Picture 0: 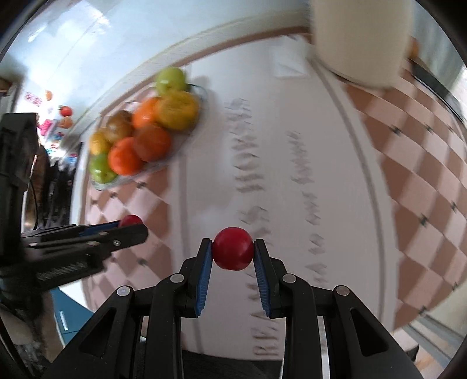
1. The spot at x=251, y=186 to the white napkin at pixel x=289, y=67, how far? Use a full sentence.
The distance from the spot at x=251, y=186 to the white napkin at pixel x=289, y=67 is 19.3 cm.
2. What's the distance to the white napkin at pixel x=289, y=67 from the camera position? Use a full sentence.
Looking through the camera, the white napkin at pixel x=289, y=67 is about 20.7 cm away.
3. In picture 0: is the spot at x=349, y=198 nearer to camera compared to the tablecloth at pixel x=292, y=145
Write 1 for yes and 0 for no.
1
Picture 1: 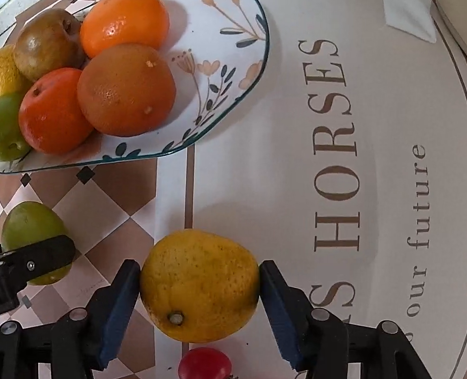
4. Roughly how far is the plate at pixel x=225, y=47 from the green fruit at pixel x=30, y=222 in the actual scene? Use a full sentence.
The plate at pixel x=225, y=47 and the green fruit at pixel x=30, y=222 sit about 16.7 cm from each other.
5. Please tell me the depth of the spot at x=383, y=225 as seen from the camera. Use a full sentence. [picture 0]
From the lens, the spot at x=383, y=225 is about 14.2 cm away.
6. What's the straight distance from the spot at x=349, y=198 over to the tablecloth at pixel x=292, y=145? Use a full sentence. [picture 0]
In the real scene, the spot at x=349, y=198 and the tablecloth at pixel x=292, y=145 are separated by 8.9 cm, point to point.
